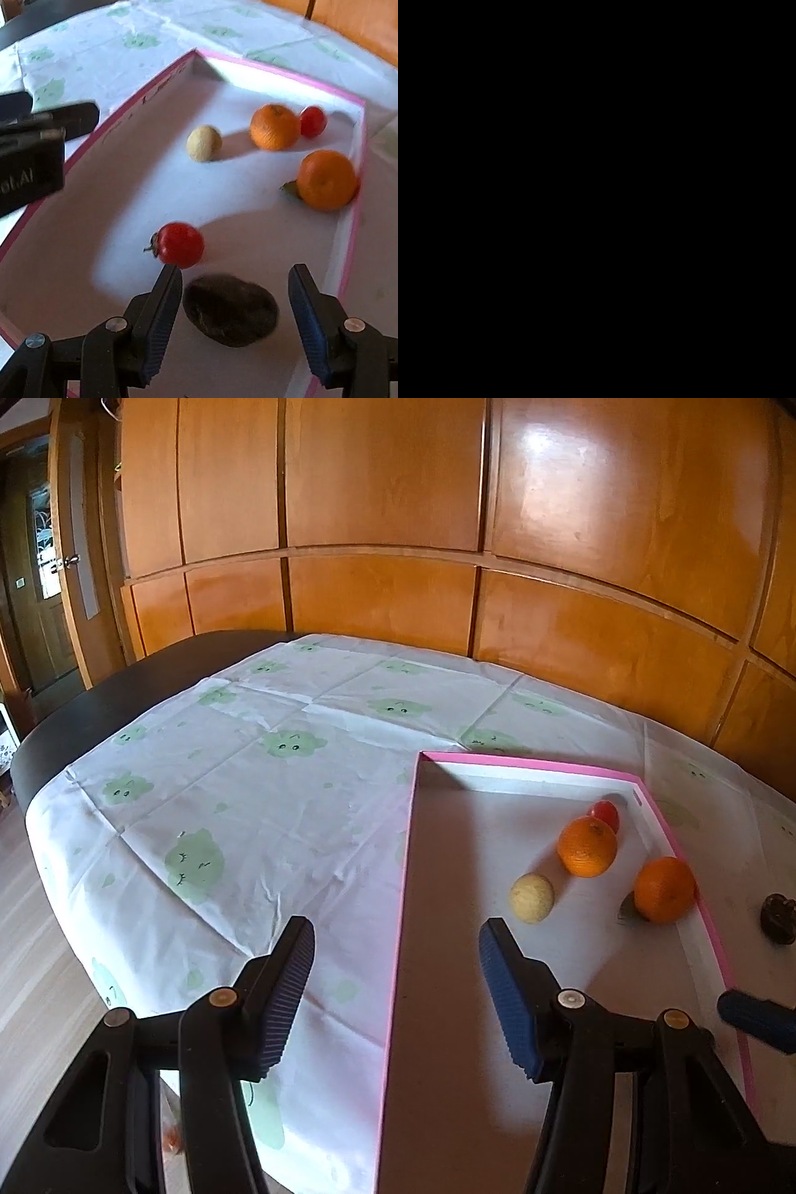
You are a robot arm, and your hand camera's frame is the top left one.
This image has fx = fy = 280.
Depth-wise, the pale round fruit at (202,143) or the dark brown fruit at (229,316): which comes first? the dark brown fruit
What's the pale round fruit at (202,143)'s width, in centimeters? approx. 2.3 centimeters
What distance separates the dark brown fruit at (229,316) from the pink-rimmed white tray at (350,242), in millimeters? approx. 81 millimeters
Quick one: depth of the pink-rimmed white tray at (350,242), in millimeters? approx. 152 millimeters
